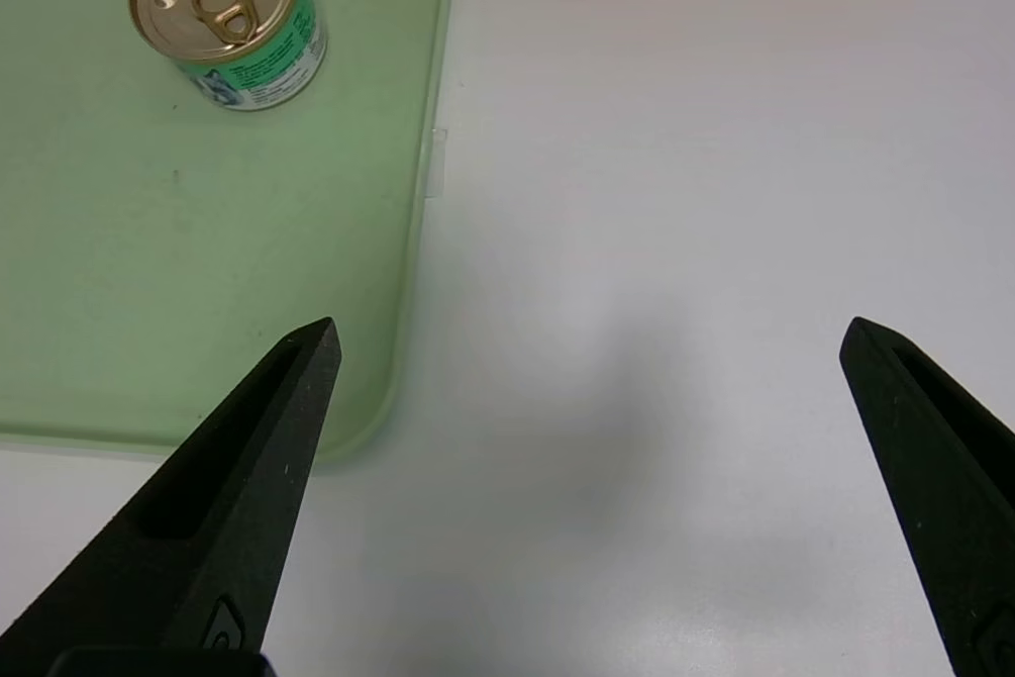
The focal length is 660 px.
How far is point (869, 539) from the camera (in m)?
0.22
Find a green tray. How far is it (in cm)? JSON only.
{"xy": [128, 225], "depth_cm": 26.8}
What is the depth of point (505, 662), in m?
0.22
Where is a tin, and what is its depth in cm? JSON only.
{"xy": [245, 43], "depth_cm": 24.3}
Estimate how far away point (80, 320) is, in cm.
25.8
